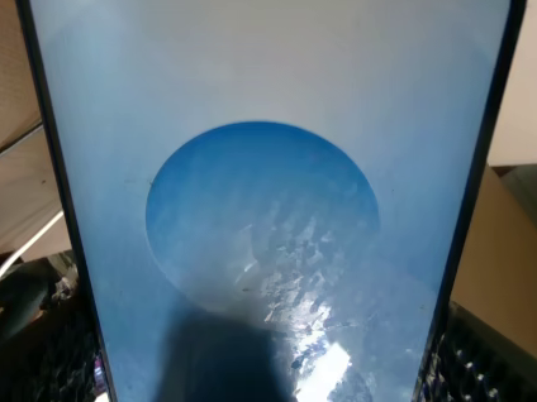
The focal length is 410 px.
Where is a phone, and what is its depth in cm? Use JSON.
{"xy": [270, 80], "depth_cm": 6.8}
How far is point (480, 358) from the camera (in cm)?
7.9
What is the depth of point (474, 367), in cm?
8.1
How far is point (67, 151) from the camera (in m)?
0.074
